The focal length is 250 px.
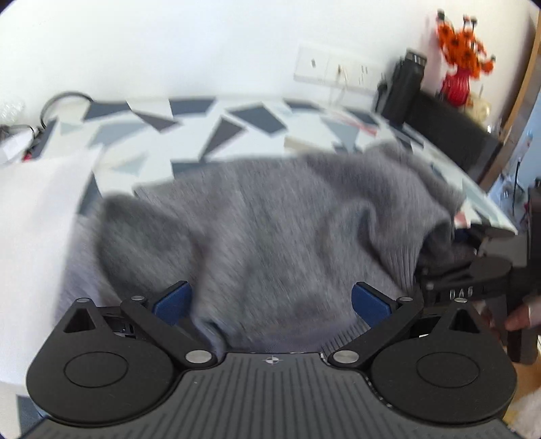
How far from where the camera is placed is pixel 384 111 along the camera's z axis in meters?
0.631

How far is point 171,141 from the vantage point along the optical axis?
32.9cm

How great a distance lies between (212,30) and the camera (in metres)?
0.389

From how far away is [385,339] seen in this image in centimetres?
6.7

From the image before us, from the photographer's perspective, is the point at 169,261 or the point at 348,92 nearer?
the point at 169,261

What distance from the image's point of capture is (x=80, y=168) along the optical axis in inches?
9.84

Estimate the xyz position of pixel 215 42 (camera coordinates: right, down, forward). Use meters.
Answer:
(-0.116, -0.382, 0.412)

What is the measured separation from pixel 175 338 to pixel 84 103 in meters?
0.547

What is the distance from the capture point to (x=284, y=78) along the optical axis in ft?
1.710

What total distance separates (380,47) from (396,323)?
73.7 cm

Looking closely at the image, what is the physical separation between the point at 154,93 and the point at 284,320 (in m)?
0.515

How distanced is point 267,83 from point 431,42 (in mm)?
602

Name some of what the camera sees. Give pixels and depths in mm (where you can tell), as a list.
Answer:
- white sheet (34, 216)
- grey knit sweater (270, 220): 227 mm

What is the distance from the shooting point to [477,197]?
1.434ft

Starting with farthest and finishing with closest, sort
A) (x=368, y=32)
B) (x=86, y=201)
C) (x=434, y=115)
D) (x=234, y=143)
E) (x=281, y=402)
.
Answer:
(x=434, y=115), (x=368, y=32), (x=234, y=143), (x=86, y=201), (x=281, y=402)

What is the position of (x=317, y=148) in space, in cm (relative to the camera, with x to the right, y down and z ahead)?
(7.4, -12.4, 38.9)

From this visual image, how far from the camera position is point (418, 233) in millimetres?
196

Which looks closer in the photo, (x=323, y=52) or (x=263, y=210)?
(x=263, y=210)
